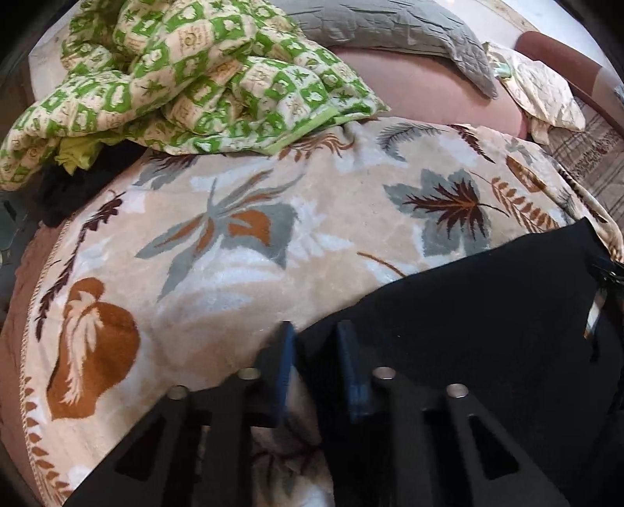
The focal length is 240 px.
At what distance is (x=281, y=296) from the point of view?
0.137m

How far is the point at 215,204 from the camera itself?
184mm

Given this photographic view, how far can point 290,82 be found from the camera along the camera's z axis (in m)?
0.215

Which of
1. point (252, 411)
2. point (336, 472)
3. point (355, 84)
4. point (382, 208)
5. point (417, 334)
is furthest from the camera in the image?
point (355, 84)

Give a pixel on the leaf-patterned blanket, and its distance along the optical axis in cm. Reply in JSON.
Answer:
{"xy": [218, 250], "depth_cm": 15.6}

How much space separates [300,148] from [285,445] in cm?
25.5

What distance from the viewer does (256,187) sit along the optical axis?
198 millimetres

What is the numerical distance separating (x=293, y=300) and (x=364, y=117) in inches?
11.15

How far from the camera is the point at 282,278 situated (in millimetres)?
145

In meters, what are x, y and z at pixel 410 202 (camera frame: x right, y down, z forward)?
(0.083, -0.057, 0.195)

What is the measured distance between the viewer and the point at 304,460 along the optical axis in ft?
0.300

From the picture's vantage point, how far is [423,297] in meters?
0.140

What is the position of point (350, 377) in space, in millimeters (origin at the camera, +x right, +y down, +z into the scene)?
(12, 37, 77)

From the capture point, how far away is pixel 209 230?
0.546 ft

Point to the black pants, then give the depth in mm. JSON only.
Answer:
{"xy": [468, 312], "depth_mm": 133}

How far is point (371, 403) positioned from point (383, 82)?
46.9 centimetres

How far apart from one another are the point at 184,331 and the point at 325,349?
79 millimetres

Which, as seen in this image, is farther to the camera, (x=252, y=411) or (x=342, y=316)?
(x=342, y=316)
